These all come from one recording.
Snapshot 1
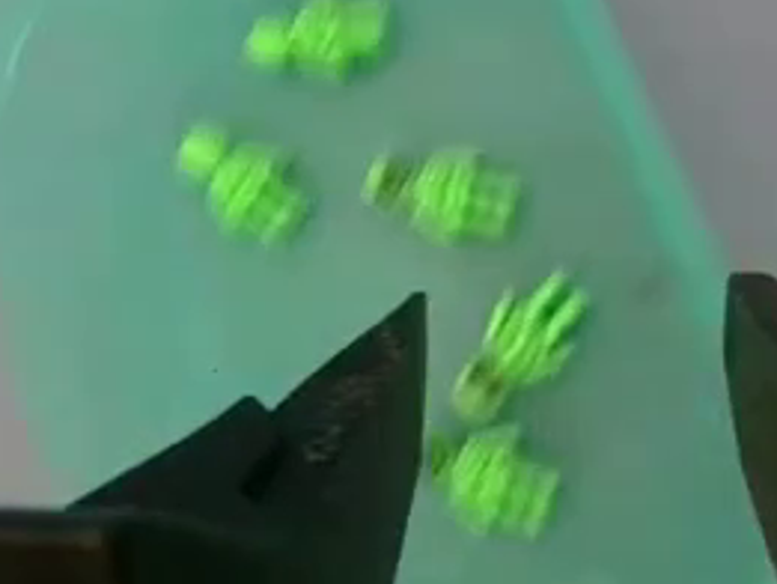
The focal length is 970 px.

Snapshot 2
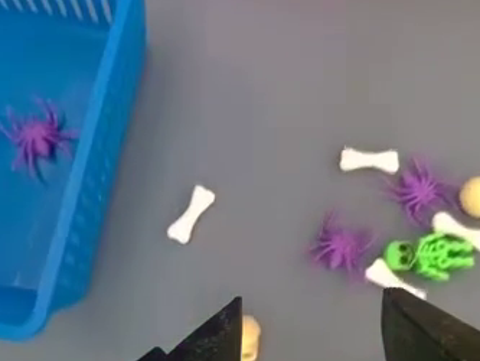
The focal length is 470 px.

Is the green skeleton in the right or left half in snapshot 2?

Right.

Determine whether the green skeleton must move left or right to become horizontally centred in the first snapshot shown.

Right.

